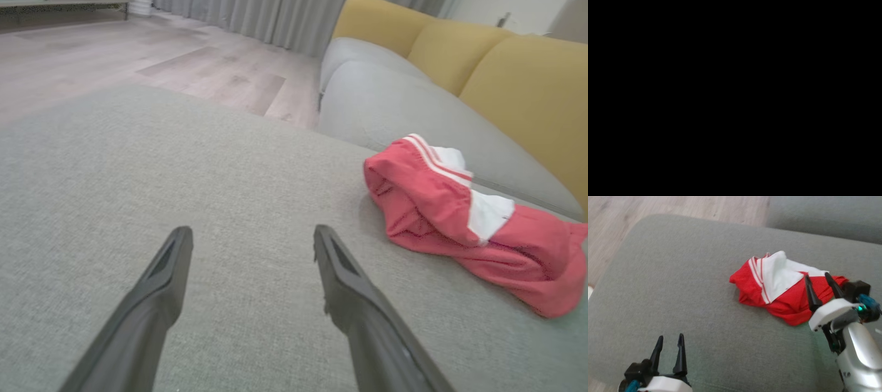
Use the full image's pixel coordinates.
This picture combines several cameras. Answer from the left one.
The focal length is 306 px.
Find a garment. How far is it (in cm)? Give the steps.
Location: (413, 210)
Endpoints: (363, 166), (585, 276)
Apparent span = √((585 - 363)² + (276 - 166)²) = 248 px
Actual span ≈ 21.9 cm
Depth = focal length × actual span / apparent span = 306 × 21.9 / 248 = 27.0 cm
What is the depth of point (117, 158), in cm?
28.6
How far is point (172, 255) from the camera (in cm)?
8.9
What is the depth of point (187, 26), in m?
3.076
